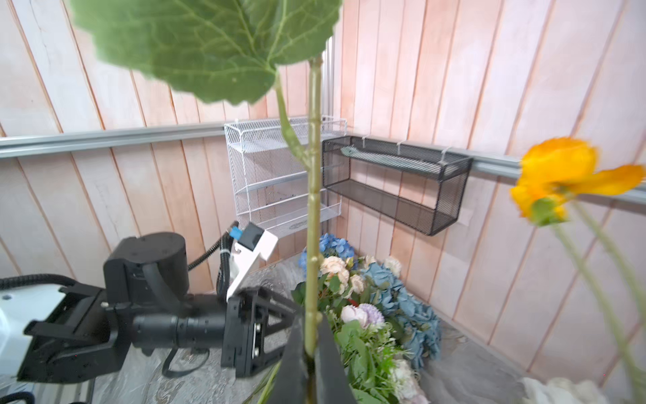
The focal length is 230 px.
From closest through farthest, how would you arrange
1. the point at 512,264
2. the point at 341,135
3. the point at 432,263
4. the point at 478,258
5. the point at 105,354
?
the point at 105,354
the point at 512,264
the point at 478,258
the point at 432,263
the point at 341,135

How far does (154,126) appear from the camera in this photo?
1.744 feet

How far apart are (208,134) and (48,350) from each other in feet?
1.51

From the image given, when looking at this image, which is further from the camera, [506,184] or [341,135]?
[341,135]

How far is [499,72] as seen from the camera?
16.35 inches

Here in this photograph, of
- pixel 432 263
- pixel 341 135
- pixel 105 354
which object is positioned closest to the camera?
pixel 105 354

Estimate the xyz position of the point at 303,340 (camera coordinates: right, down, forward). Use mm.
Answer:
(-1, 45, 76)

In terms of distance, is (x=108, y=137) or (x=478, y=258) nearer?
(x=108, y=137)

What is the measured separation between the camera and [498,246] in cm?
47.2

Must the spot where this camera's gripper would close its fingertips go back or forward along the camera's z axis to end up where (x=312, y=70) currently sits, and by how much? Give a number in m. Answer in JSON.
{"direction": "back", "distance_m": 0.024}

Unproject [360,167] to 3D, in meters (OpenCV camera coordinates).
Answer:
(0.174, -0.094, 0.728)

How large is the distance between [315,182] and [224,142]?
2.048 ft

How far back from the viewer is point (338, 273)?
1.951 feet

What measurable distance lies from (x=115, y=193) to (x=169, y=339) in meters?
0.44

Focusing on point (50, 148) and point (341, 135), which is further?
point (341, 135)

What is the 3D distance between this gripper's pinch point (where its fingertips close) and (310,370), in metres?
0.02

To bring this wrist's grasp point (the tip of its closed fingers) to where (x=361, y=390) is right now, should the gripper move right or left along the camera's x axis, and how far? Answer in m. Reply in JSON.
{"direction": "right", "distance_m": 0.087}

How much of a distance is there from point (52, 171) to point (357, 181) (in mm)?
712

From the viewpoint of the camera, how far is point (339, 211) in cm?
79.0

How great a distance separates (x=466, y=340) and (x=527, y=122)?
1.456 feet

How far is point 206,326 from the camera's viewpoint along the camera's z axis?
253 millimetres

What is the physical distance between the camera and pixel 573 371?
41.3cm

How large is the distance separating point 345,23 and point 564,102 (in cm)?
53.8

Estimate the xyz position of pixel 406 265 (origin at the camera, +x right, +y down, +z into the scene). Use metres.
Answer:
(0.294, 0.185, 0.664)

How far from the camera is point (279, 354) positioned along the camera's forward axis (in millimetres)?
227

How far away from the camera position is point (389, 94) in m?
0.60

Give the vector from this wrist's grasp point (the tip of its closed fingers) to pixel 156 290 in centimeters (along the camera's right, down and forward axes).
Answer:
(-15.1, 3.7, 13.5)
